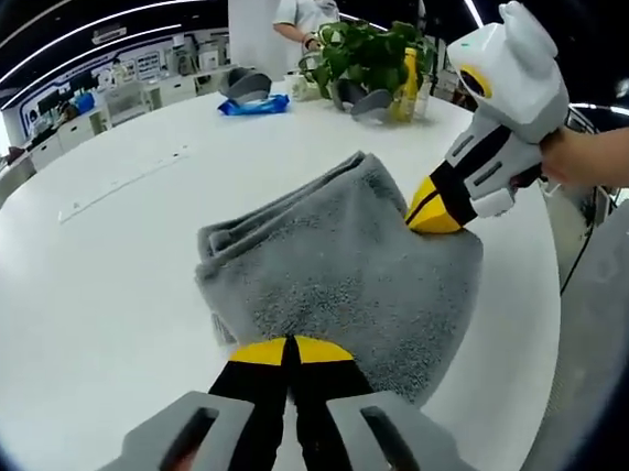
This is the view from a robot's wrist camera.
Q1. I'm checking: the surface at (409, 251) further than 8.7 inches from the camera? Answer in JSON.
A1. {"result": false}

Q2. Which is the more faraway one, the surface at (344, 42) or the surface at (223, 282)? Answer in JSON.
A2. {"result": "surface at (344, 42)"}

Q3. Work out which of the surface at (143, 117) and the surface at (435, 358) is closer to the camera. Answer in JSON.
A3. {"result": "surface at (435, 358)"}

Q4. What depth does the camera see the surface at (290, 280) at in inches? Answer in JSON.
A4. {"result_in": 5.4}

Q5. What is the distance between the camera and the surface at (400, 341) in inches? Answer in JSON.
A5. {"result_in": 4.7}

